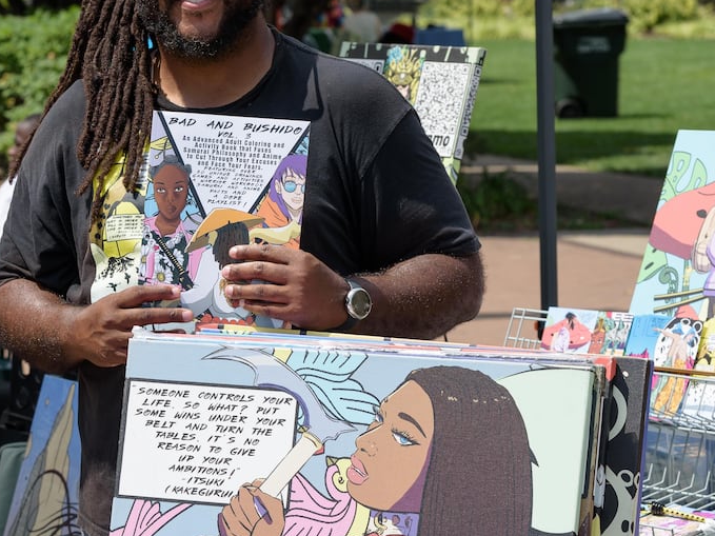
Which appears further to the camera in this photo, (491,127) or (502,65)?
(502,65)

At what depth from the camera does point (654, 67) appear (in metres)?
29.5

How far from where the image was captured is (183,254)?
2629mm

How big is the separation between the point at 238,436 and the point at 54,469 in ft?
5.90

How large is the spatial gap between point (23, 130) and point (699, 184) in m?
2.37

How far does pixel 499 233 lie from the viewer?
13464mm

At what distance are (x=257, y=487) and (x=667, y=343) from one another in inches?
60.2

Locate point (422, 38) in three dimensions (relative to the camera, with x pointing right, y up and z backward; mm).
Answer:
(670, 2385, -18830)

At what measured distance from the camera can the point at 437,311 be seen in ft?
9.13

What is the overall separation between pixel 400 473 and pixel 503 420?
0.15 m

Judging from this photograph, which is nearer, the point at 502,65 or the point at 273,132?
the point at 273,132

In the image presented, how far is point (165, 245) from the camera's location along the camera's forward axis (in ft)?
8.66

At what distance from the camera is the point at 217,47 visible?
107 inches

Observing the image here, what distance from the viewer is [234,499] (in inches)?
93.2

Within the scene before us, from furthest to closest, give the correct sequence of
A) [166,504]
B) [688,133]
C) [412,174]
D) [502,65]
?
[502,65] > [688,133] > [412,174] > [166,504]

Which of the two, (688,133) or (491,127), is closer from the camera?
(688,133)

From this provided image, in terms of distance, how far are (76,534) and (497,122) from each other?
17.8m

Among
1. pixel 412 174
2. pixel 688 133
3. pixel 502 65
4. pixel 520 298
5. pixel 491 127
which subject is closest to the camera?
pixel 412 174

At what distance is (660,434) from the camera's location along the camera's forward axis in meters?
3.76

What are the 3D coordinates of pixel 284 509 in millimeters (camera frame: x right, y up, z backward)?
(-96, -320, -2356)

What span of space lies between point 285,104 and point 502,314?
7.58 m

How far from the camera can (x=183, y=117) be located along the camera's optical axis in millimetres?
2676

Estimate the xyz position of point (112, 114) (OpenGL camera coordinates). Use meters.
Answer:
(-0.39, 0.24, -2.82)
